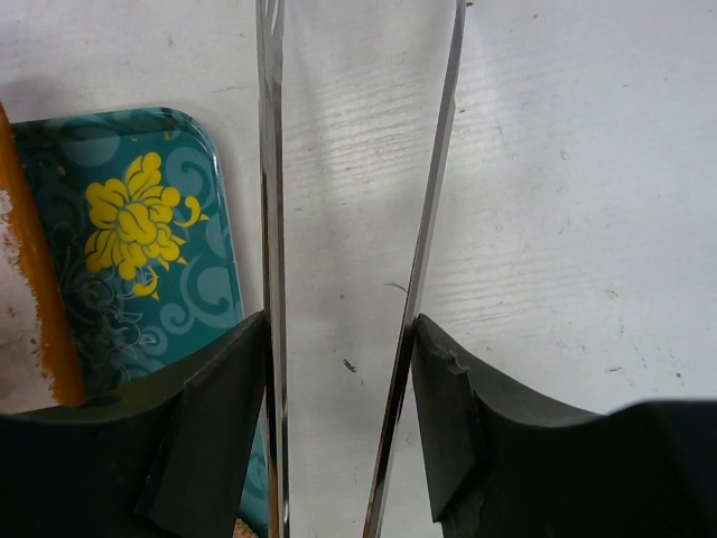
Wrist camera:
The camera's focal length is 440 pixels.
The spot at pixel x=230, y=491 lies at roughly 10 cm from the camera.
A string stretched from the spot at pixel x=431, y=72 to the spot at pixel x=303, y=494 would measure 22 cm.
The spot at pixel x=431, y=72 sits 19 cm from the camera.
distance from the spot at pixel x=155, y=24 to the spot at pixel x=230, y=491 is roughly 19 cm
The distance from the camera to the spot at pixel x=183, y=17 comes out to 19 cm.
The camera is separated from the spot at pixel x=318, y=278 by 21 cm.
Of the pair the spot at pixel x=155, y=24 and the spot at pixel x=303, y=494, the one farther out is the spot at pixel x=303, y=494.
